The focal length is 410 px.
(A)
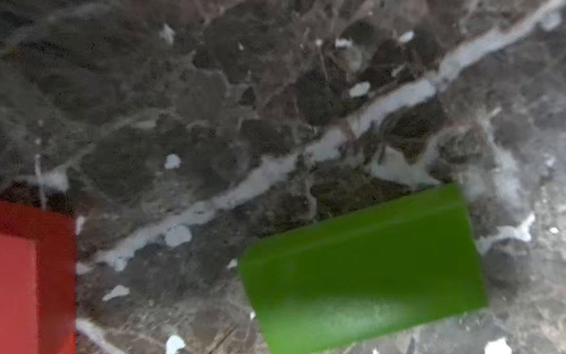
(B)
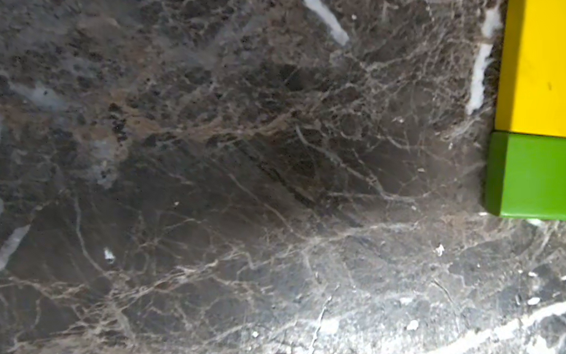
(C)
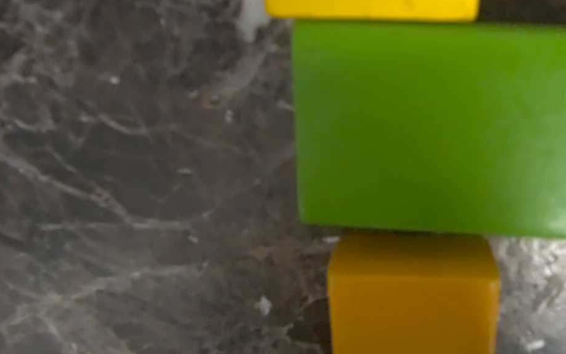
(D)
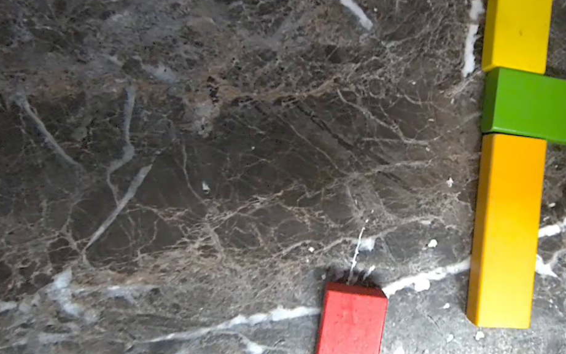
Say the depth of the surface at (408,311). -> From the lens, the surface at (408,311) is about 20.4 cm away.
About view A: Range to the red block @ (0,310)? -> The z-distance from the camera to the red block @ (0,310) is 13.4 cm.
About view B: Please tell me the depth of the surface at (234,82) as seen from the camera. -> In camera coordinates, the surface at (234,82) has a depth of 15.4 cm.
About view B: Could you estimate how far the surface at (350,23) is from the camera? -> The surface at (350,23) lies at roughly 14.9 cm from the camera.
